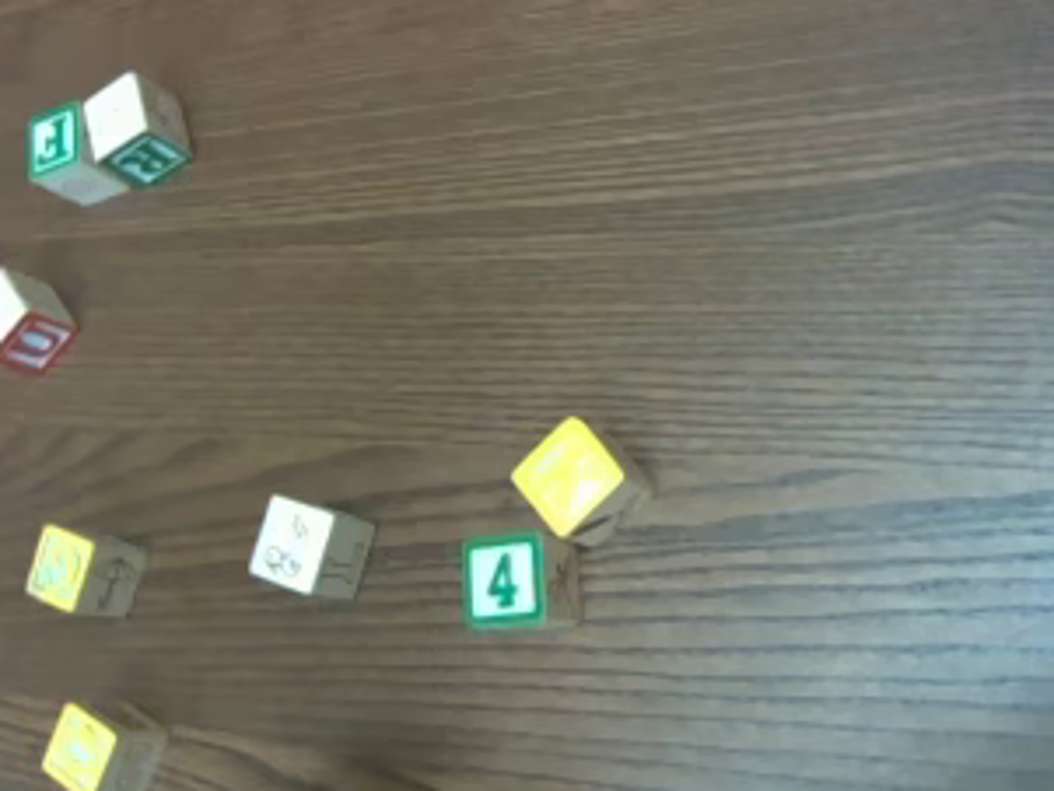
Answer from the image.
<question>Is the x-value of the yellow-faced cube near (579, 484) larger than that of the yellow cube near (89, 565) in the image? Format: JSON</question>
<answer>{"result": "yes"}</answer>
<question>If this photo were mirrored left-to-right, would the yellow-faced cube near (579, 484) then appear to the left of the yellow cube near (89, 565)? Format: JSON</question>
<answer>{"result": "yes"}</answer>
